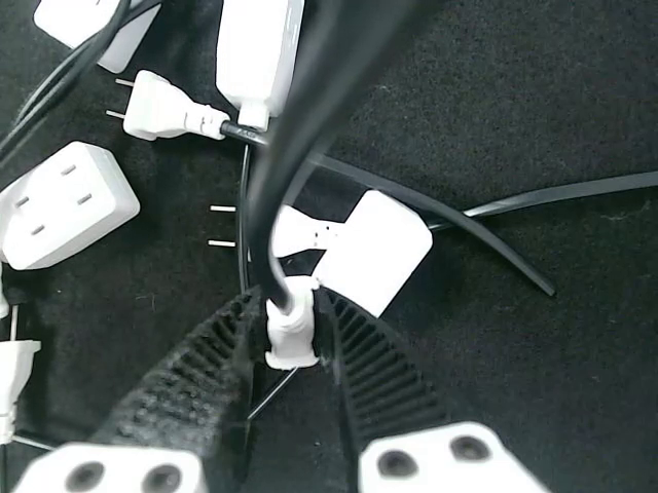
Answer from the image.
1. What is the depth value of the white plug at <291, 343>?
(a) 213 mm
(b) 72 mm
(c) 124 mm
(c)
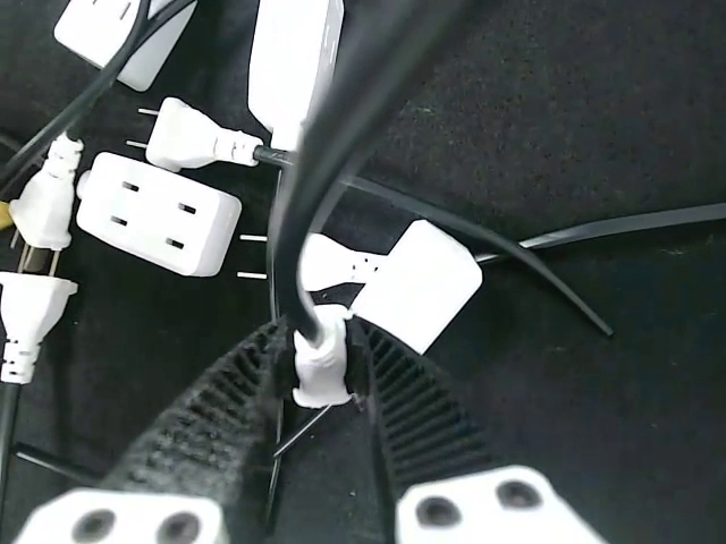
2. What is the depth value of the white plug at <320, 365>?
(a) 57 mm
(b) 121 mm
(b)
